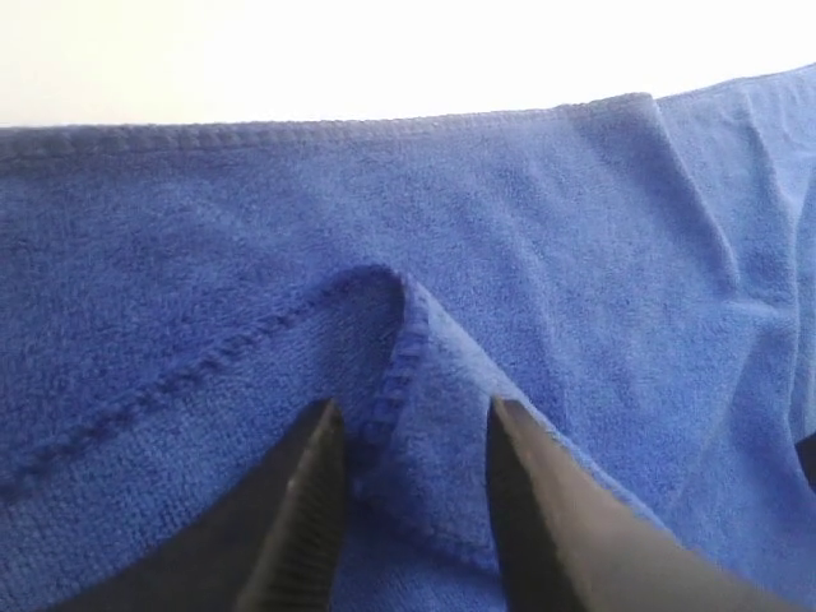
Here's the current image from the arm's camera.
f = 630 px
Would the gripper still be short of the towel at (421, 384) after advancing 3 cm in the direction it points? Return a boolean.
False

